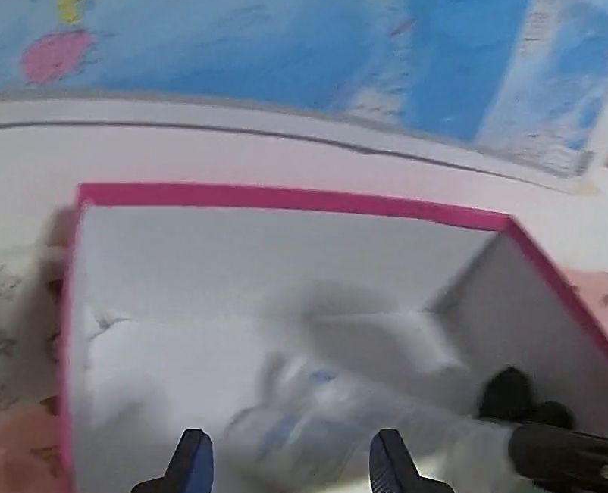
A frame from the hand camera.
| distant one of pixel column 521, row 264, pixel column 57, row 428 | Pixel column 521, row 264 |
| distant one of pixel column 504, row 130, pixel column 425, row 315 | Pixel column 425, row 315 |
| distant one of pixel column 386, row 24, pixel column 472, row 297 | Pixel column 472, row 297 |
| est. distance pixel column 57, row 428 to pixel column 472, row 297 | 0.31 m |
| pixel column 12, row 441 depth value | 0.20 m |
| pixel column 504, row 130 → pixel column 386, row 24 length | 0.13 m |
